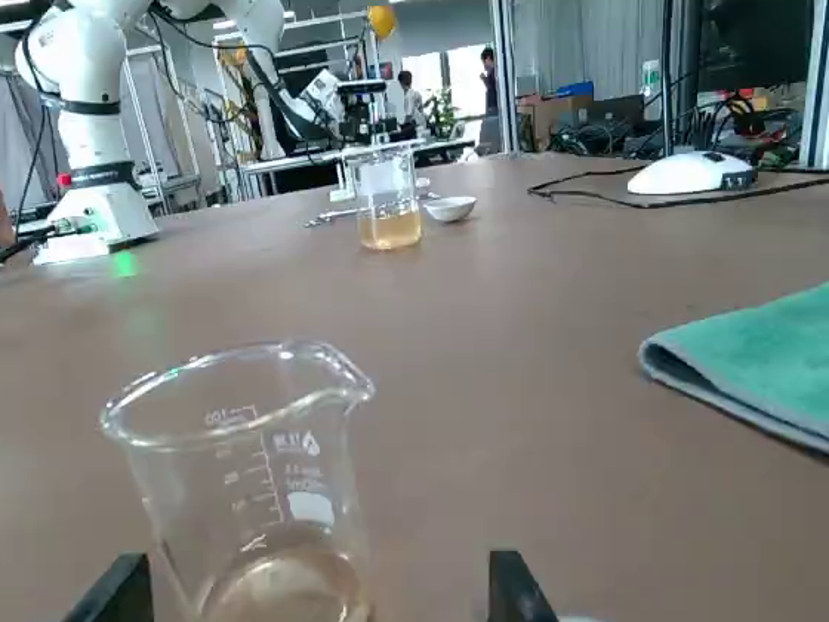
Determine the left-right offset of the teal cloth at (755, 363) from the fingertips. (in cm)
Maybe 17.1 cm to the right.

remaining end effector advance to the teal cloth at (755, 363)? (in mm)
That'd be 83 mm.

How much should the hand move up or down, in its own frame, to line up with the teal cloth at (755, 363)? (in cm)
Go 4.1 cm up.

